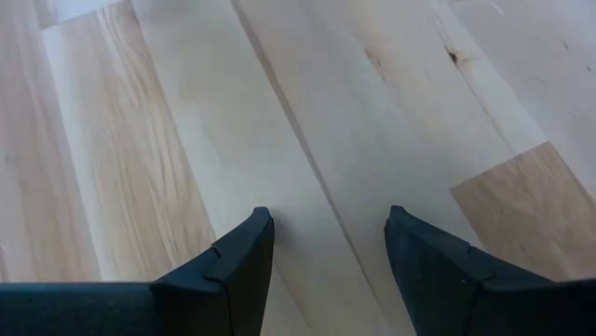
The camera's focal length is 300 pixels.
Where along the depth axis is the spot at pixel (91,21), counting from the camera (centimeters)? Maybe 14.3 cm.
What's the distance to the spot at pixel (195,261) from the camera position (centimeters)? Approximately 6.7 cm.
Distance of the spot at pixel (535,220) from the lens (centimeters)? I'd estimate 11.0 cm.
